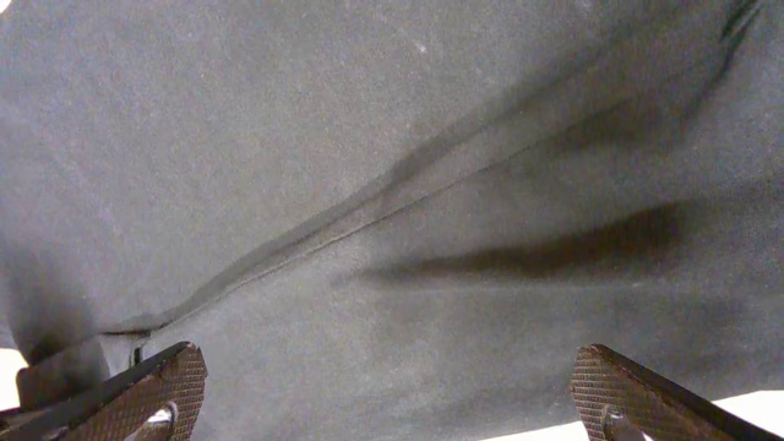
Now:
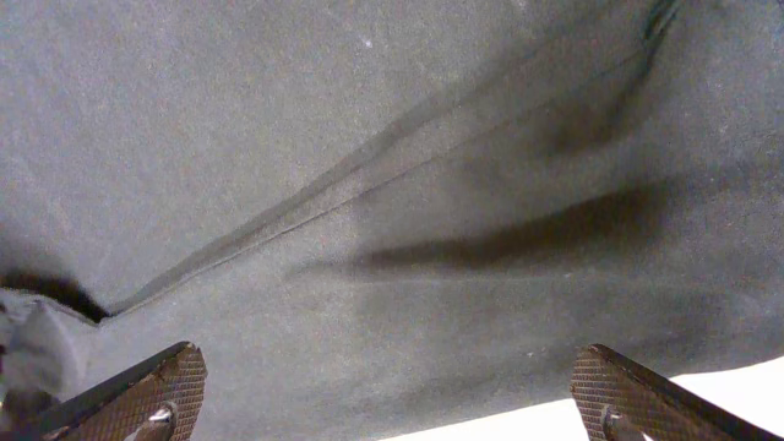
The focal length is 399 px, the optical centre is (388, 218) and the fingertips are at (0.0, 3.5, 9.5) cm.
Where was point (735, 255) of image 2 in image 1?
out of view
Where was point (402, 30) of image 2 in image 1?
[458, 34]
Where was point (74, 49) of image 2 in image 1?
[130, 60]
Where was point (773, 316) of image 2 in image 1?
out of view
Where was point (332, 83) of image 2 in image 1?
[385, 89]
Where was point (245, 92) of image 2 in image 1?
[296, 98]
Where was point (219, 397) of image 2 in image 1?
[264, 405]
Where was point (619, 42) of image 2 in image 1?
[695, 41]
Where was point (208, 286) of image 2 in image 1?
[256, 293]
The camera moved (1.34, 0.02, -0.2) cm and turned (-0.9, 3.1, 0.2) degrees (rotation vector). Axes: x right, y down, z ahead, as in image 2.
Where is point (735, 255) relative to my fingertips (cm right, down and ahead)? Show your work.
Same point in image 1: out of view, so can't triangulate
Estimated depth ≈ 13.9 cm
Right of the camera ≈ 12.3 cm
Down from the camera ≈ 1.3 cm
From the fingertips = (right, down, depth) - fingertips = (12.3, 1.3, 13.9) - (0.0, 3.5, 9.5) = (12.3, -2.2, 4.4) cm
Between the fingers? no
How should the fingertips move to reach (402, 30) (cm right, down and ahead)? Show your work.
Same point in image 1: (458, 34)
Lens distortion: small
Corrected for the turn = (458, 34) rotated by (0.9, -3.1, -0.2) degrees = (436, 28)
Parallax in x = 436 - 402 = 34 px
Pixels from centre = 436 - 388 = 48 px
Depth = (focal length · move right - pixels from centre · move ahead) / parallax = (399 · 1.34 - 48 · (-0.2)) / 34 = (534.66 - (-9.6)) / 34 = 544.26 / 34 = 16.0 cm
Right of the camera = (x - centre x) · depth / focal length = (402 - 388) · 16.0 / 399 = 0.6 cm
Down from the camera = (y - centre y) · depth / focal length = (30 - 218) · 16.0 / 399 = -7.5 cm
From the fingertips = (right, down, depth) - fingertips = (0.6, -7.5, 16.0) - (0.0, 3.5, 9.5) = (0.6, -11.0, 6.5) cm
Between the fingers? no
